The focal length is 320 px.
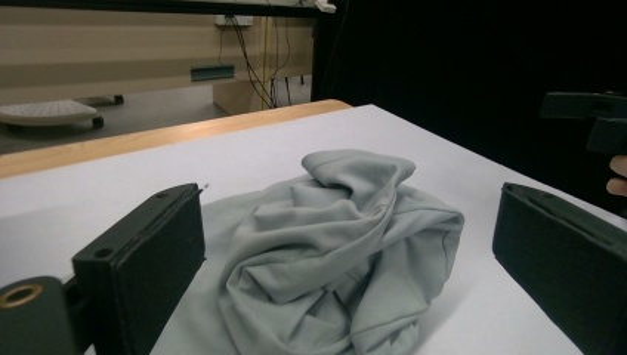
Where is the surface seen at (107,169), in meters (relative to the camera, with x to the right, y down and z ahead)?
(-0.233, -0.010, 0.360)

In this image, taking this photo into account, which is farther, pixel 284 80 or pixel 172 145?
pixel 284 80

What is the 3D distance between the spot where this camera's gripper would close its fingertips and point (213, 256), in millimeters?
184

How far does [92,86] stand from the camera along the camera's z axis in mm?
1213

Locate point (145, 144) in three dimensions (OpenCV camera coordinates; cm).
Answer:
(-23.9, -4.8, 45.4)

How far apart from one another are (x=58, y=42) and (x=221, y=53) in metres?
0.59

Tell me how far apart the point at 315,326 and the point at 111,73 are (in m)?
1.39

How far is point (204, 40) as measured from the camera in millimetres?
1381

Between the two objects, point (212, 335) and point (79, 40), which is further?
point (79, 40)

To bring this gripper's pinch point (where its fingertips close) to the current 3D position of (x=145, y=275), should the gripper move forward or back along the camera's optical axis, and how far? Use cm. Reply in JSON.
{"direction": "back", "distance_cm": 4.8}

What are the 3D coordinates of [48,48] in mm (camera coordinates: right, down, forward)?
(-894, -436, 1072)

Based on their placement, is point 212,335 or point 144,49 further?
point 144,49

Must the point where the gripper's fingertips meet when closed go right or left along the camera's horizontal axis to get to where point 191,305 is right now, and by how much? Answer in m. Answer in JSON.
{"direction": "left", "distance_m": 0.095}

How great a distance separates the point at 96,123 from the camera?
1622mm

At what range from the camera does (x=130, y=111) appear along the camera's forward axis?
6.020 feet

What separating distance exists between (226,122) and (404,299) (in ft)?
1.45

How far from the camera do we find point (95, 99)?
1906 mm

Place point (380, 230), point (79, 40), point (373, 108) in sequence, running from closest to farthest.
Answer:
point (380, 230)
point (373, 108)
point (79, 40)

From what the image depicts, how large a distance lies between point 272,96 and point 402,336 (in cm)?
158.4

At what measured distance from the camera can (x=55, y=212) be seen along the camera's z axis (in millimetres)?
295

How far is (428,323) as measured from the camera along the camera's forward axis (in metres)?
0.24

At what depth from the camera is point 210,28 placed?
4.485 feet

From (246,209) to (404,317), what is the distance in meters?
0.17

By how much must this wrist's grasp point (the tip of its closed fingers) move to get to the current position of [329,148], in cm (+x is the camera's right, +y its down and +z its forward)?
(1.2, -5.0, 35.2)

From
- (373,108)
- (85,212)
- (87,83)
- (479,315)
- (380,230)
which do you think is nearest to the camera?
(380,230)

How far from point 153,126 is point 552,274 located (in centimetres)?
189.2

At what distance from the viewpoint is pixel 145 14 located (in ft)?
3.94
